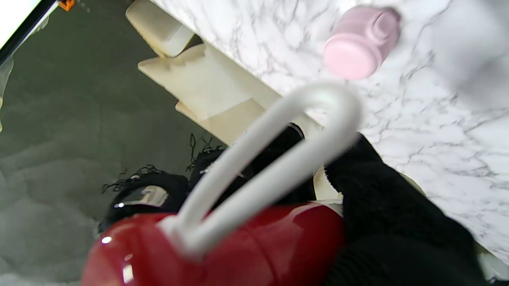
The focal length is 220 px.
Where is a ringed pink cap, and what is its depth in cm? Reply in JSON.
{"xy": [361, 43], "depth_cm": 20.5}
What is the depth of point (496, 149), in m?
0.273
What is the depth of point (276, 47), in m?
0.357
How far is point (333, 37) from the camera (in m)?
0.221
